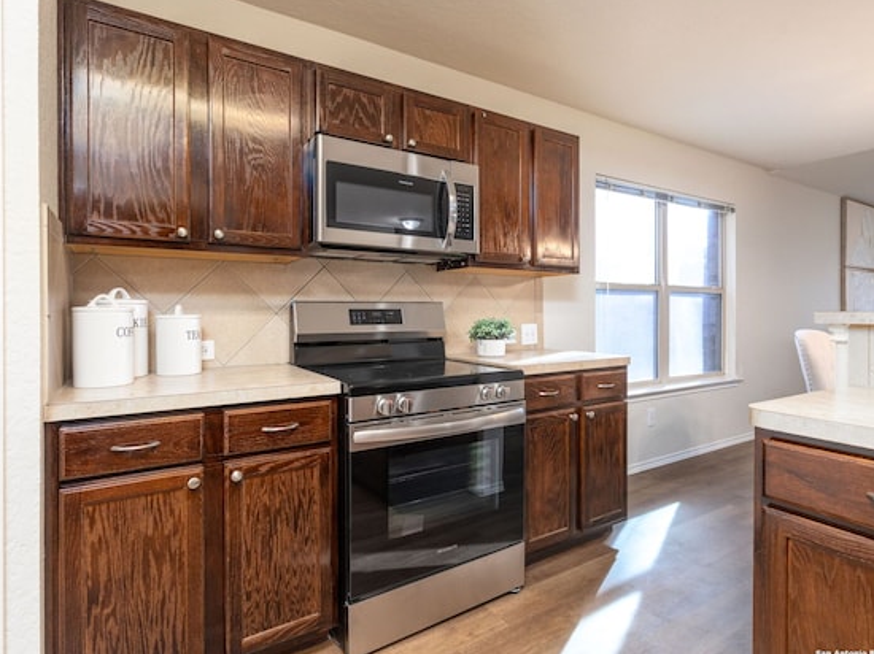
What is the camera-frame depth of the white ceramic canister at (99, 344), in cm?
153.5
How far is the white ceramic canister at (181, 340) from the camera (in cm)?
180.7
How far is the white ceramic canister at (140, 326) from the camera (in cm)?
177.6
